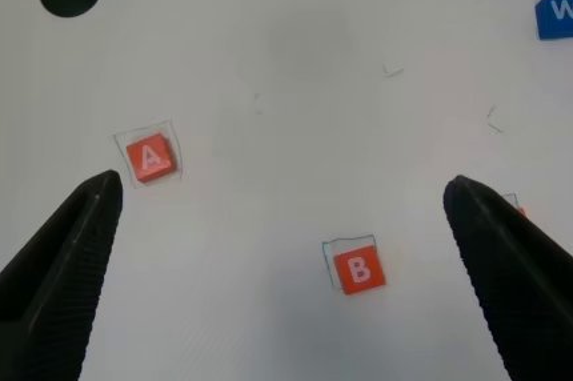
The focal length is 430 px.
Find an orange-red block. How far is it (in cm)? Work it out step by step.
Position in the image: (149, 152)
Edge pixels: (143, 138), (158, 176)
Span in the image = sqrt((158 - 143)**2 + (176 - 138)**2) = 41 px
Physical span ~ 3.2 cm
Distance = focal length * physical span / span in the image = 430 * 3.2 / 41 = 33.6 cm
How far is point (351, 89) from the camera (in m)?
0.34
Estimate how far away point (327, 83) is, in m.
0.35
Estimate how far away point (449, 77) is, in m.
0.34
